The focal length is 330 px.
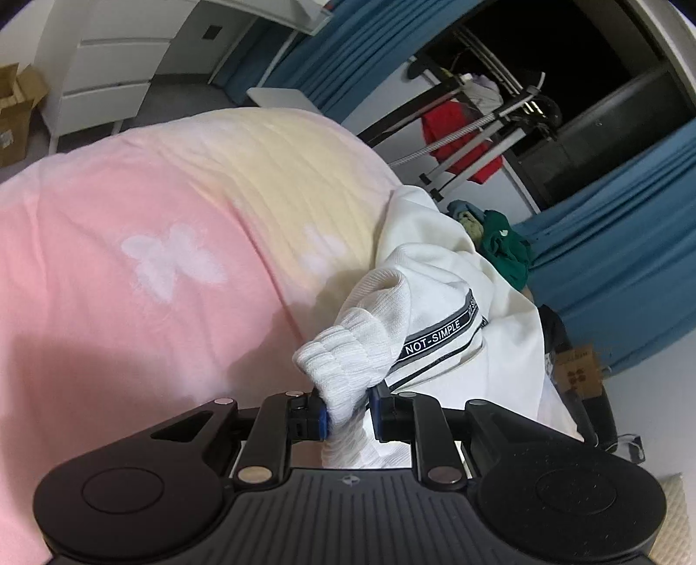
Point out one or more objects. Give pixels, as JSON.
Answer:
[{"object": "white sweatshirt", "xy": [440, 278]}, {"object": "dark window", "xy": [579, 52]}]

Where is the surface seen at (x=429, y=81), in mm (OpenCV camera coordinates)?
(436, -1239, 1477)

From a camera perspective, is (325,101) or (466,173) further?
(325,101)

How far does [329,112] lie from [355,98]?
0.176m

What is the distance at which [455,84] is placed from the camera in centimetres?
82.2

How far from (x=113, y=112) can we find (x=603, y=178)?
2300 mm

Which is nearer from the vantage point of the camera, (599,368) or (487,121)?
(487,121)

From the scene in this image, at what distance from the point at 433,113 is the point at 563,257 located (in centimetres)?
109.0

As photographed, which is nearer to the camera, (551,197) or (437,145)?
(437,145)

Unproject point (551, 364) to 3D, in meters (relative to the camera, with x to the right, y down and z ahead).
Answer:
(1.165, 0.361, 1.619)

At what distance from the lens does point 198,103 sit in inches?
57.97

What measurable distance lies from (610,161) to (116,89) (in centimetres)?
248.5

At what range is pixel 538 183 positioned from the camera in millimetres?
1632

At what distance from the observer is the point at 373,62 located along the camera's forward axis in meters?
1.438

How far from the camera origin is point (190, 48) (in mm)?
1257

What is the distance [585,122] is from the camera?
52.10 inches

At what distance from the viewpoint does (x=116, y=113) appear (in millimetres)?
815

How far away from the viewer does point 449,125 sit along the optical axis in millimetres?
1219
